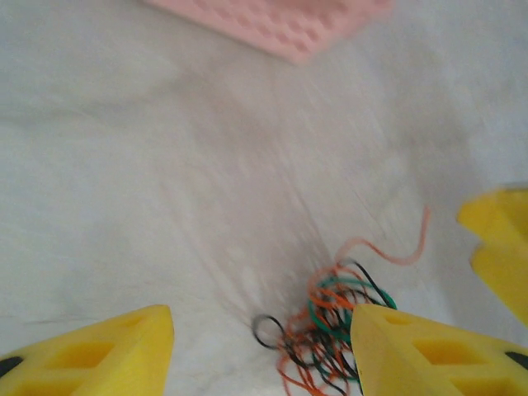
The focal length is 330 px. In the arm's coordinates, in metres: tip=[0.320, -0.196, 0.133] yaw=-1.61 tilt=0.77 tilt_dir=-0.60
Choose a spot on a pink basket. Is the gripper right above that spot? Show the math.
Pink basket: at (292, 29)
Going straight down, the gripper lands at: (173, 288)
Offset right in the image ≈ 0.060 m
Offset up in the image ≈ 0.162 m
Image right, in the arm's axes = (cos(yaw), sin(yaw)) = (cos(-1.61), sin(-1.61)) = (-0.039, -0.999)
Image up, in the arm's axes = (-sin(yaw), cos(yaw)) = (0.999, -0.039)
Move = offset right × image right + offset up × image up = 0.060 × (-0.039, -0.999) + 0.162 × (0.999, -0.039) = (0.159, -0.066) m
Goal = tip + move = (0.320, -0.196) + (0.159, -0.066) = (0.479, -0.262) m
Distance to move = √(0.159² + (-0.066)²) = 0.172 m
Lined up (within 0.02 m)? 0.172 ≥ 0.02, so no
